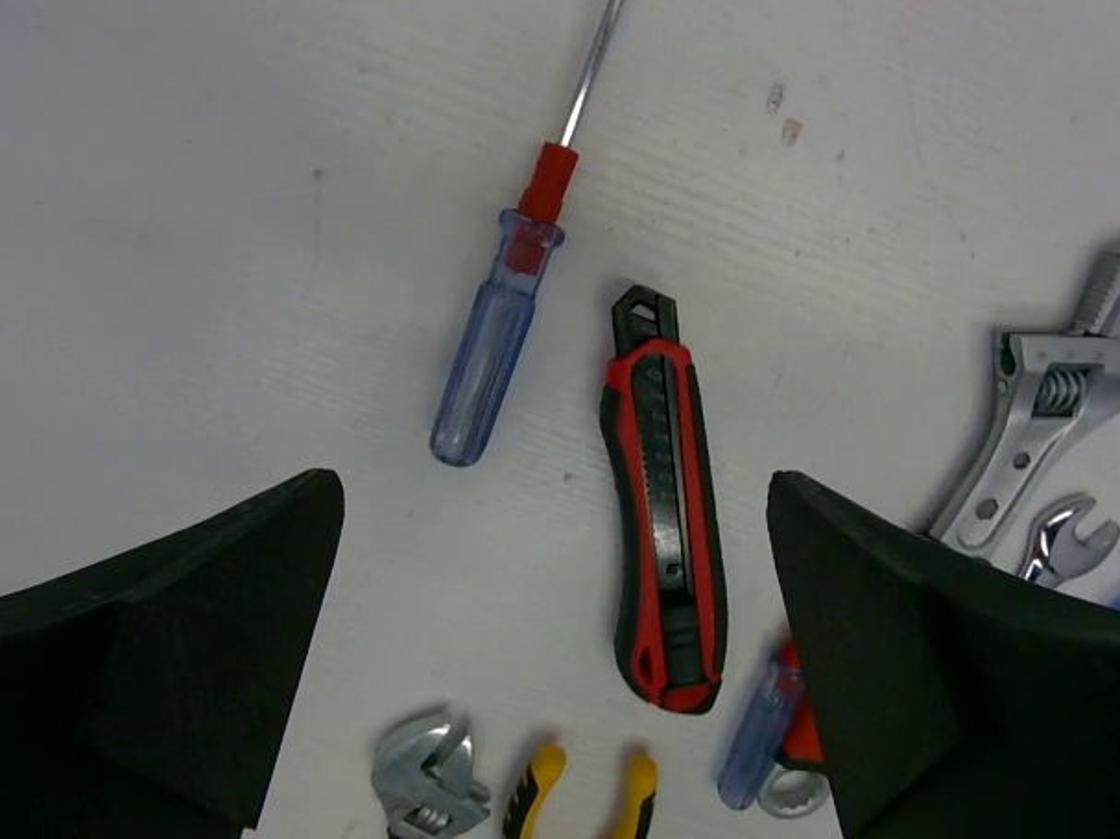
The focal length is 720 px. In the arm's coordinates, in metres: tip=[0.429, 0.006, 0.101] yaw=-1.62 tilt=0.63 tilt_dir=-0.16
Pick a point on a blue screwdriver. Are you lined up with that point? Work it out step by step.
Blue screwdriver: pixel (488, 360)
Spot straight below the gripper: (540, 385)
Error right in the image ≈ -0.017 m
Error up in the image ≈ 0.012 m
Image right, in the arm's axes = (cos(yaw), sin(yaw)) = (cos(-1.62), sin(-1.62)) = (-0.049, -0.999)
Image up, in the arm's axes = (-sin(yaw), cos(yaw)) = (0.999, -0.049)
Move = error right * image right + error up * image up = -0.017 * (-0.049, -0.999) + 0.012 * (0.999, -0.049) = (0.013, 0.016) m
Goal = tip + move = (0.429, 0.006) + (0.013, 0.016) = (0.442, 0.022) m
Length of the move = sqrt(0.013^2 + 0.016^2) = 0.021 m
Lined up (within 0.02 m)? 0.021 >= 0.02, so no
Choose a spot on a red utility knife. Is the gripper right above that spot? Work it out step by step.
Red utility knife: pixel (665, 509)
Spot straight below the gripper: (540, 385)
Error right in the image ≈ 0.039 m
Error up in the image ≈ -0.039 m
Image right, in the arm's axes = (cos(yaw), sin(yaw)) = (cos(-1.62), sin(-1.62)) = (-0.049, -0.999)
Image up, in the arm's axes = (-sin(yaw), cos(yaw)) = (0.999, -0.049)
Move = error right * image right + error up * image up = 0.039 * (-0.049, -0.999) + (-0.039) * (0.999, -0.049) = (-0.041, -0.037) m
Goal = tip + move = (0.429, 0.006) + (-0.041, -0.037) = (0.388, -0.031) m
Length of the move = sqrt((-0.041)^2 + (-0.037)^2) = 0.055 m
Lined up (within 0.02 m)? 0.055 >= 0.02, so no
